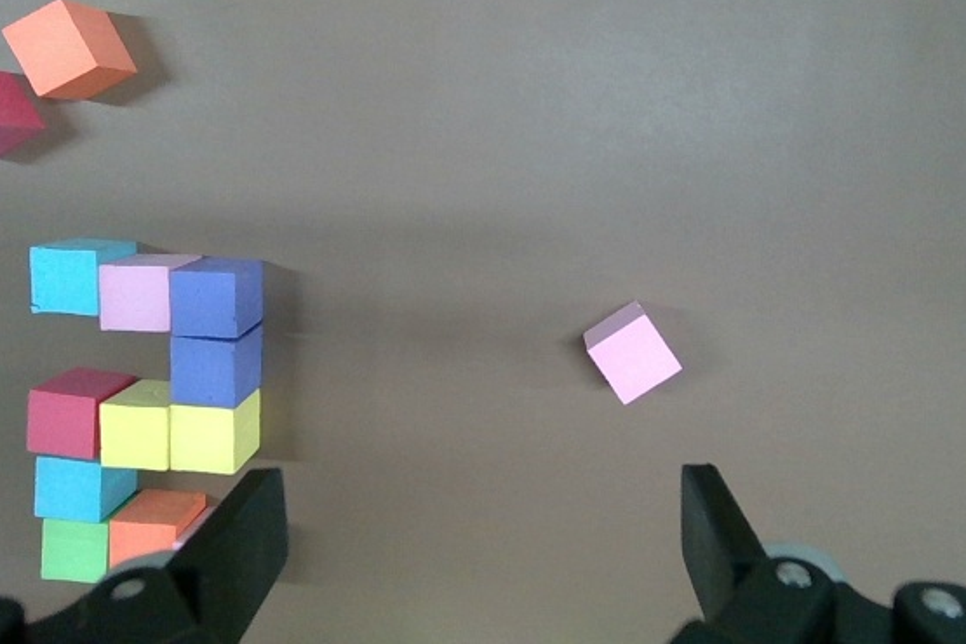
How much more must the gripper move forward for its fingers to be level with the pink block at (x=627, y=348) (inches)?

about 16.0 inches

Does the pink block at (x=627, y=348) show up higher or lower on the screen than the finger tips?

higher

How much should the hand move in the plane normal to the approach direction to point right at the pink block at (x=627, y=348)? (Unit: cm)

right: 9.9 centimetres / down: 9.0 centimetres

